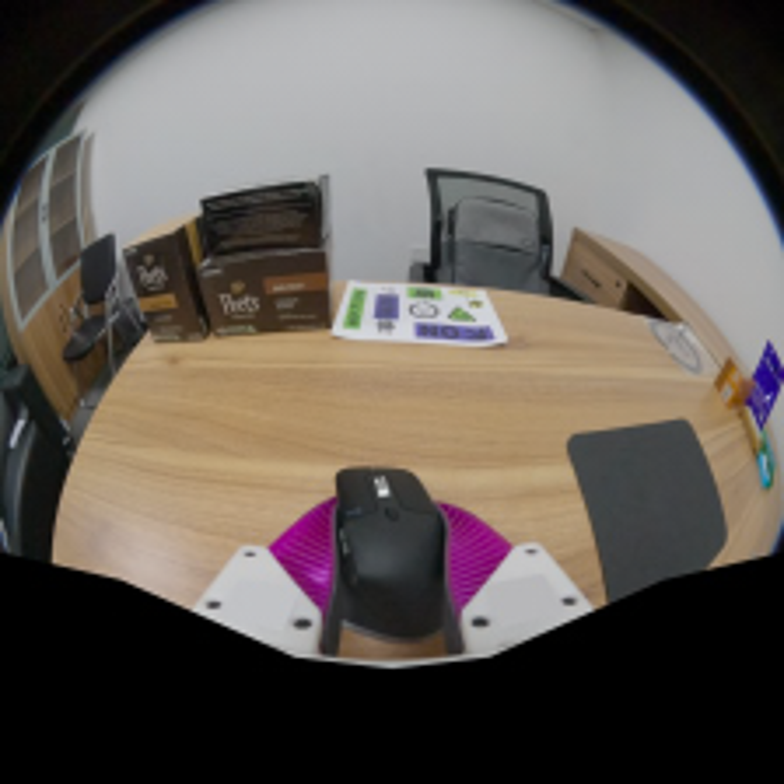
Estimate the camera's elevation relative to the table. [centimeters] The lens's height over the table is 20.2 centimetres.
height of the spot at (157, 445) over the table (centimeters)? Relative to the table, the height of the spot at (157, 445) is 0.0 centimetres.
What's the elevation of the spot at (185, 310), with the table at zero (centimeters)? Measured up from the table, the spot at (185, 310) is at 4.6 centimetres.
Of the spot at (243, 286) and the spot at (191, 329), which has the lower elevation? Of the spot at (243, 286) and the spot at (191, 329), the spot at (191, 329) is lower.
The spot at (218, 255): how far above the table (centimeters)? Relative to the table, the height of the spot at (218, 255) is 9.9 centimetres.
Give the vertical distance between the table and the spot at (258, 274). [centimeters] The spot at (258, 274) is 7.6 centimetres above the table.
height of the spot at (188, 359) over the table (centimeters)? The spot at (188, 359) is 0.0 centimetres above the table.
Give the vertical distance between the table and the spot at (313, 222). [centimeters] Relative to the table, the height of the spot at (313, 222) is 12.5 centimetres.
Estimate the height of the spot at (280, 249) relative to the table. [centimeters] The spot at (280, 249) is 9.8 centimetres above the table.
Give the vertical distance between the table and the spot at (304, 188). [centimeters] Relative to the table, the height of the spot at (304, 188) is 16.1 centimetres.
